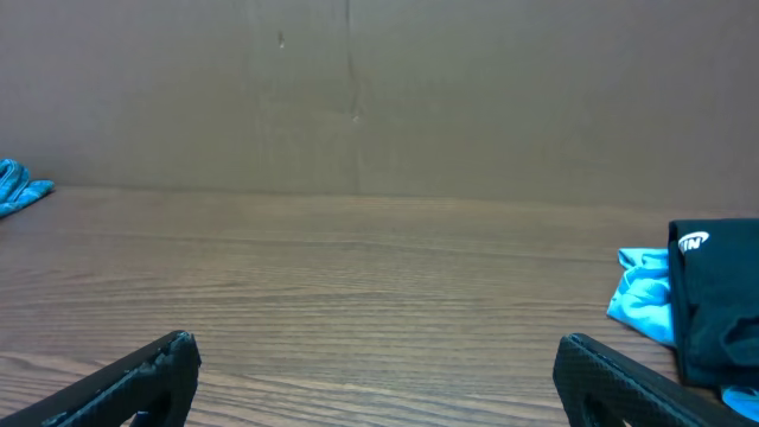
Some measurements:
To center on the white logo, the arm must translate right.
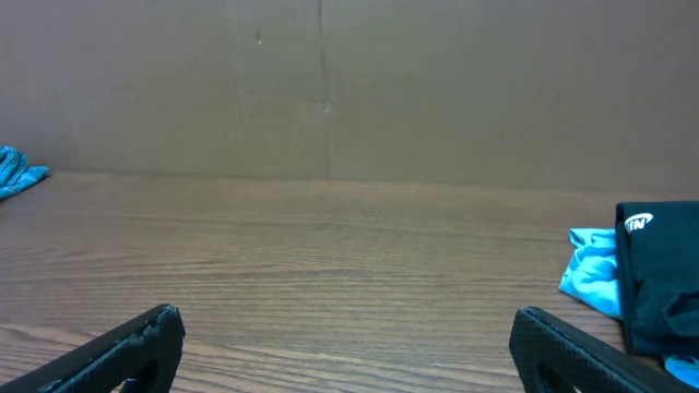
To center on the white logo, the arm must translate right.
